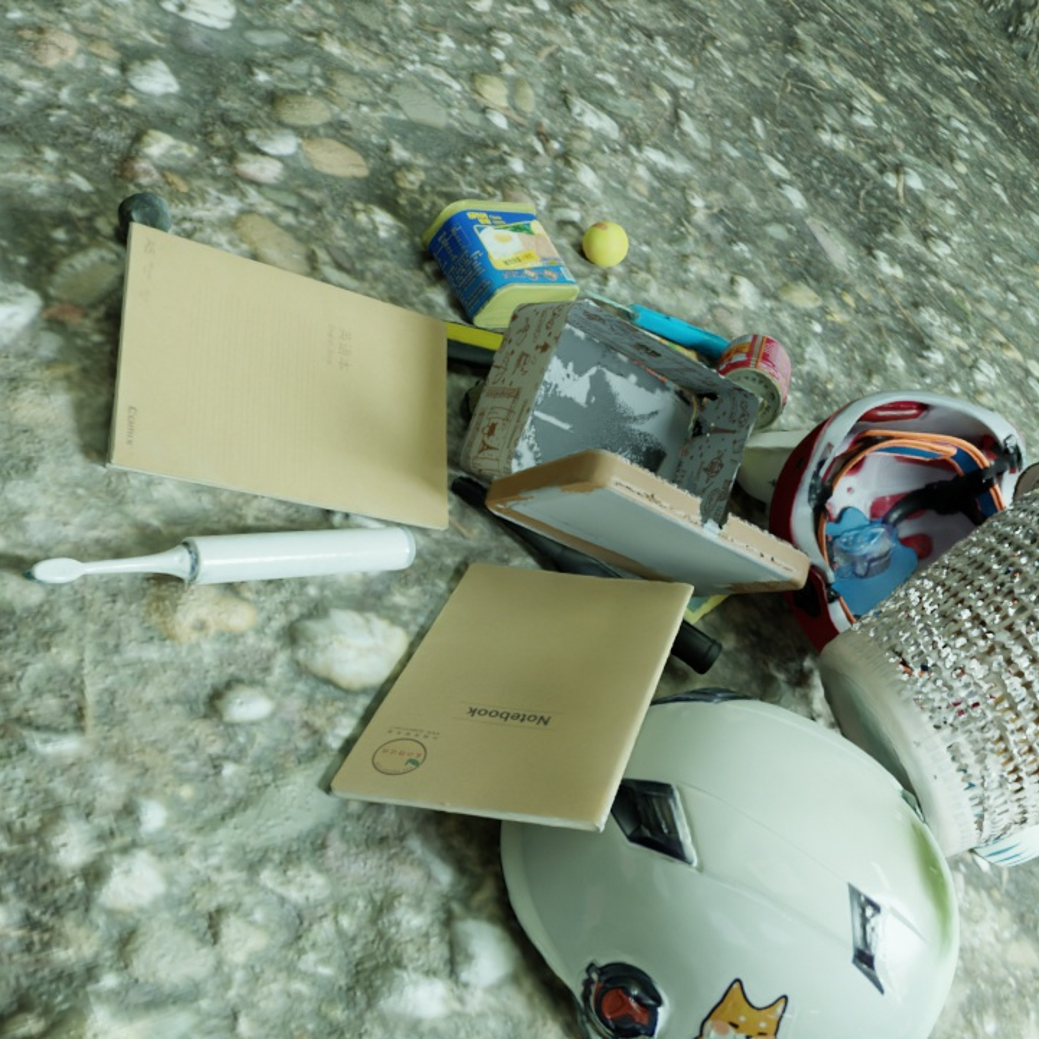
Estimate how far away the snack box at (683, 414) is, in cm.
108.9
